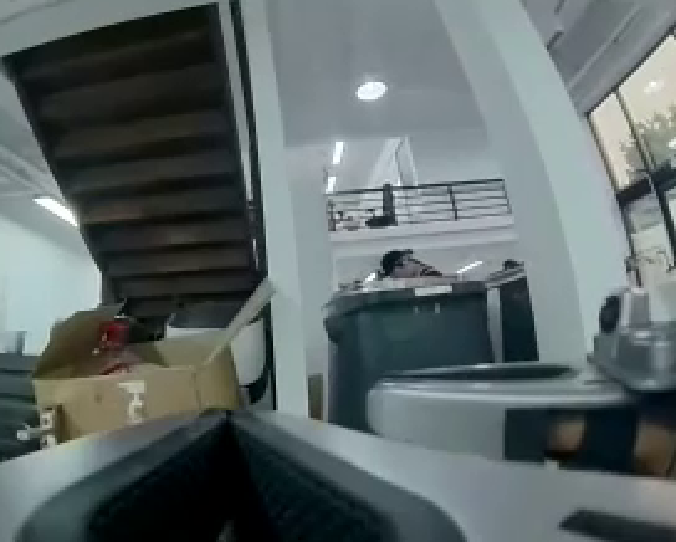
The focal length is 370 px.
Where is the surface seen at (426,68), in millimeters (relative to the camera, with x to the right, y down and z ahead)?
(1230, -2501, 4516)

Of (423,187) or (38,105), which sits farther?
(423,187)

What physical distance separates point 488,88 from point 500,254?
23.597 feet

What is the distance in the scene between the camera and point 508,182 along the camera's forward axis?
1349 millimetres

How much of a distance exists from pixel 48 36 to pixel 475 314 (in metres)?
2.23

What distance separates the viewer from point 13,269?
2841 millimetres

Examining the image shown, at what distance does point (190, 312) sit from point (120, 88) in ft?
4.41

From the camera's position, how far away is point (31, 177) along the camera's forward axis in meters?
2.42

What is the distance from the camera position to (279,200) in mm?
1238

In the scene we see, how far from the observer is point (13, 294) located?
2.82 meters

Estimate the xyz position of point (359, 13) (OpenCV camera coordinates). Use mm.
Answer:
(354, -2559, 3388)

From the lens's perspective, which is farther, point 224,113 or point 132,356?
point 224,113

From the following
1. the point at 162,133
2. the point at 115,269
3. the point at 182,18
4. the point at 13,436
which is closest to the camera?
the point at 13,436

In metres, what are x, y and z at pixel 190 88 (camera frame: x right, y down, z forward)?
(-0.758, -1.000, 1.772)

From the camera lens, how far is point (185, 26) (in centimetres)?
157.4

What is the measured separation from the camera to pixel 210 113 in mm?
1984

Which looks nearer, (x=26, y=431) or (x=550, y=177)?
(x=26, y=431)

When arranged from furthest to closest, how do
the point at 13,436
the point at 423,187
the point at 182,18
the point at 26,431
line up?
the point at 423,187, the point at 182,18, the point at 13,436, the point at 26,431

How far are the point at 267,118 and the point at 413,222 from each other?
6656 mm

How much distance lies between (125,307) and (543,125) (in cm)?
306.0

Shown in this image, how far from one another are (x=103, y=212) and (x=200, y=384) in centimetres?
198.5

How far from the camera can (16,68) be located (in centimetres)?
138.1

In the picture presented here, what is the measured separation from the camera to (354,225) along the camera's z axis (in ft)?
26.27
